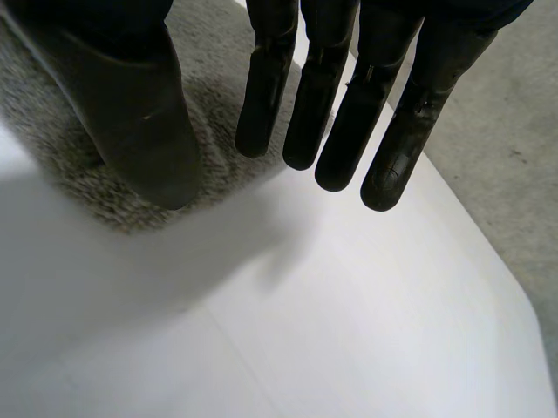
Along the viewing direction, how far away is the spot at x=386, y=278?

261 mm

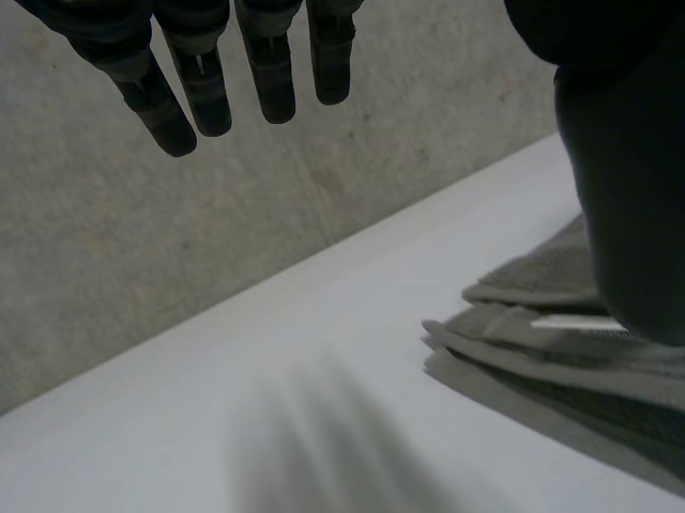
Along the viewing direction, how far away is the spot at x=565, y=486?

167 mm

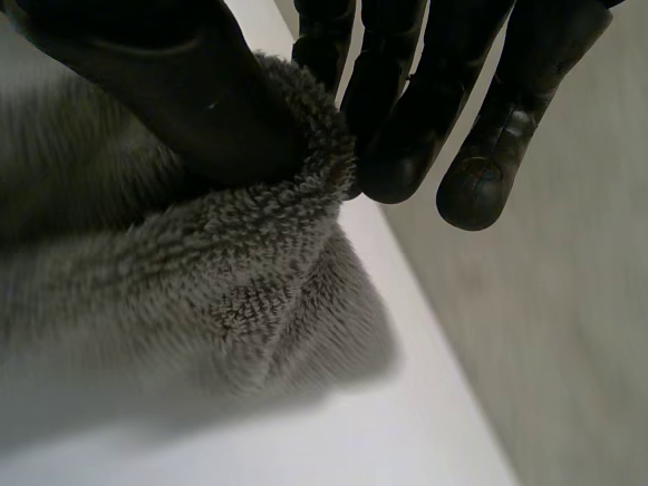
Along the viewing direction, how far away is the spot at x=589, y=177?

525 mm

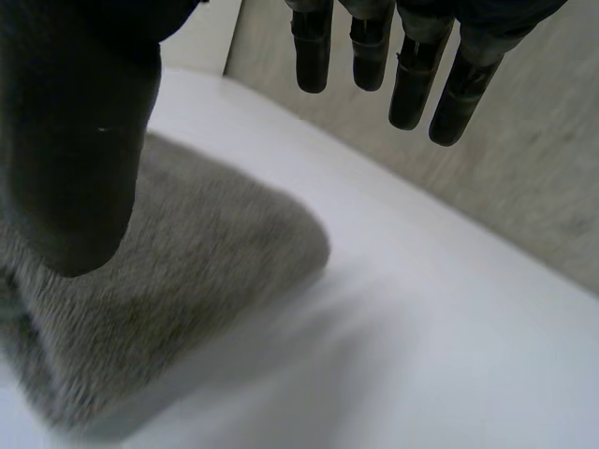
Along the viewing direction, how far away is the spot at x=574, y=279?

518 mm

